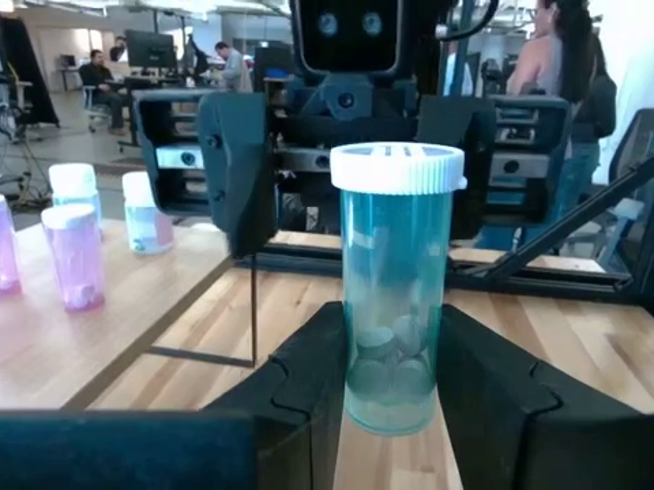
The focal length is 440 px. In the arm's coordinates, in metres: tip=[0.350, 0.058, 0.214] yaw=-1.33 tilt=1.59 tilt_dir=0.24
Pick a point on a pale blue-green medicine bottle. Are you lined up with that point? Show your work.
Pale blue-green medicine bottle: at (390, 293)
Where the gripper would land, going straight down: below the picture
Error right in the picture ≈ -0.004 m
Error up in the picture ≈ -0.015 m (as if seen from straight overhead; perspective puts the point's pixel above the landing spot)
Picture right, in the arm's axes = (cos(yaw), sin(yaw)) = (cos(-1.33), sin(-1.33)) = (0.238, -0.971)
Picture up, in the arm's axes = (-sin(yaw), cos(yaw)) = (0.971, 0.238)
Move = error right × picture right + error up × picture up = -0.004 × (0.238, -0.971) + (-0.015) × (0.971, 0.238) = (-0.016, 0.000) m
Target = tip + move = (0.350, 0.058) + (-0.016, 0.000) = (0.334, 0.058) m
Distance to move = √((-0.016)² + 0.000²) = 0.016 m
Lined up (within 0.02 m)? 0.016 < 0.02, so yes
